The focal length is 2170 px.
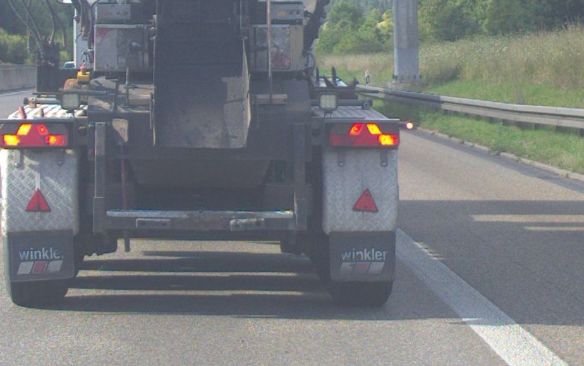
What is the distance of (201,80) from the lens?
13.4 metres

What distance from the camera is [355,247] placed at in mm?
12988

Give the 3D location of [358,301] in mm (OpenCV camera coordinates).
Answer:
(407, 720, 13336)

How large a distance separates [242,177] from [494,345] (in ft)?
6.87

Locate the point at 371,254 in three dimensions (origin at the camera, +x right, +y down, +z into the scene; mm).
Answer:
(471, 425, 12972)

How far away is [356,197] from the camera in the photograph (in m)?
13.0

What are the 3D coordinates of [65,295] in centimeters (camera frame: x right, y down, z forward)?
(-137, 67, 1309)

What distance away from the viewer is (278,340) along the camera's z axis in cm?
1219

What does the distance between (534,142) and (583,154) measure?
5.07 metres

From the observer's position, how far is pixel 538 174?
3033 cm

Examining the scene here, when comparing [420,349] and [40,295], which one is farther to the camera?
[40,295]

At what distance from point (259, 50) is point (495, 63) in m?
64.1

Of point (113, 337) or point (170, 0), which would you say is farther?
point (170, 0)

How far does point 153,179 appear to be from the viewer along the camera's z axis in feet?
43.0

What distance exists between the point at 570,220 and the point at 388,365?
420 inches

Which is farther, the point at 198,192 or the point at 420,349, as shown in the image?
the point at 198,192

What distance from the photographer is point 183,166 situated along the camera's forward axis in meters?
13.0

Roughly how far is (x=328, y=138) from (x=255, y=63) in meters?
0.79

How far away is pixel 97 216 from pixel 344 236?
1.52 meters

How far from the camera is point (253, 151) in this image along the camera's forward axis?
12.9m

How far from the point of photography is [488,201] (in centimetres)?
2471
